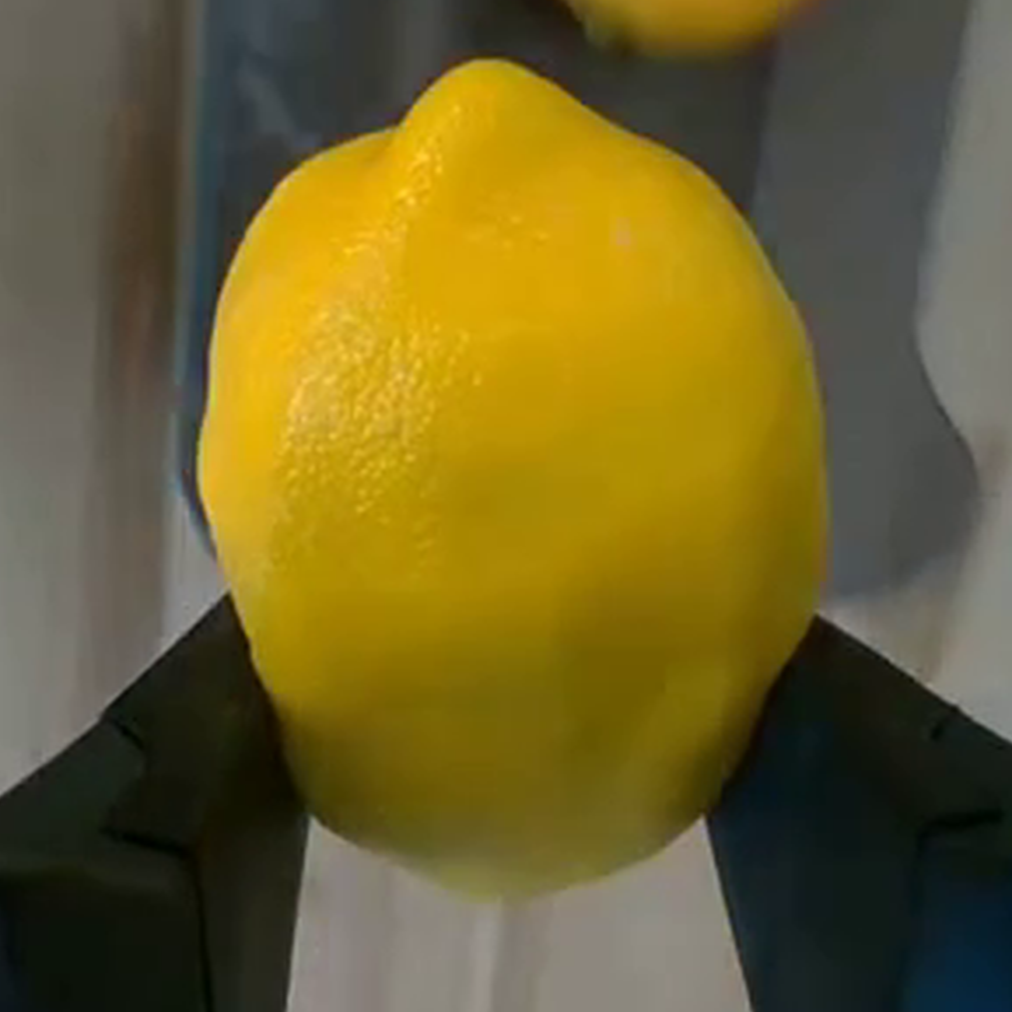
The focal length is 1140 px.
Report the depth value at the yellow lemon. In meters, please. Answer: about 0.074 m
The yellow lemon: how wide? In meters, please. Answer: about 0.044 m
